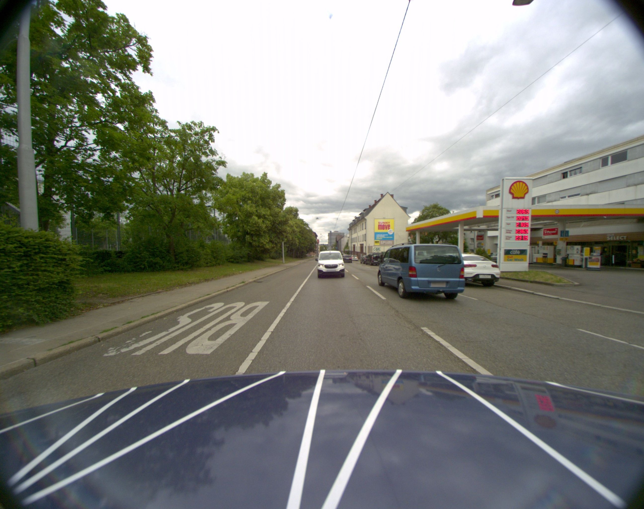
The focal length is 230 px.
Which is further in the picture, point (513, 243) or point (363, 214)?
point (363, 214)

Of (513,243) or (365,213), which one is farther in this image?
(365,213)

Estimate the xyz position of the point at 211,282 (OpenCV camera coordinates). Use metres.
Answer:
(-6.33, 1.41, 12.79)

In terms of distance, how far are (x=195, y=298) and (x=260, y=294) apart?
8.02ft

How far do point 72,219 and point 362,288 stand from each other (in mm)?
12896

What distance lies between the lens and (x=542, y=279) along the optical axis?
38.9 feet

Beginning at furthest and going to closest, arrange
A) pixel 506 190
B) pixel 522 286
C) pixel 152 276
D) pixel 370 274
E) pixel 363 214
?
pixel 363 214 > pixel 370 274 > pixel 506 190 > pixel 152 276 > pixel 522 286

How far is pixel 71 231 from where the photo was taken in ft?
37.2

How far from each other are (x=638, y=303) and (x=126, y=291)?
59.1ft

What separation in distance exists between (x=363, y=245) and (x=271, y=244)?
39396 millimetres

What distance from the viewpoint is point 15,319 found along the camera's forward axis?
4.28m

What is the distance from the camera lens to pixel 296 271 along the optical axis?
864 inches

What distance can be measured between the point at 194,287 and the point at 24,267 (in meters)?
6.62

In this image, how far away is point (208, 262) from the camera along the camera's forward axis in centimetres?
1608

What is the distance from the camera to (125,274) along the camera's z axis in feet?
41.4

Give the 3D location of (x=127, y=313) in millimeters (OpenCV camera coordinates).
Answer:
(-5511, 1576, 6377)

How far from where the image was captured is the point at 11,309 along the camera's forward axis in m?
4.25

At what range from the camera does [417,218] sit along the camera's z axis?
195ft

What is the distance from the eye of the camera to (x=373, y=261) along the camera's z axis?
102 ft

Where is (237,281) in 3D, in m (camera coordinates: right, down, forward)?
(-5.09, 1.45, 13.42)

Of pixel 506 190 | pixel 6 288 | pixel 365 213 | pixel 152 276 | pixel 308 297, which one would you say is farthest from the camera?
pixel 365 213

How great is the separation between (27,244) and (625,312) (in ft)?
49.7

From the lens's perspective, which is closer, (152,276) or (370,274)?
(152,276)
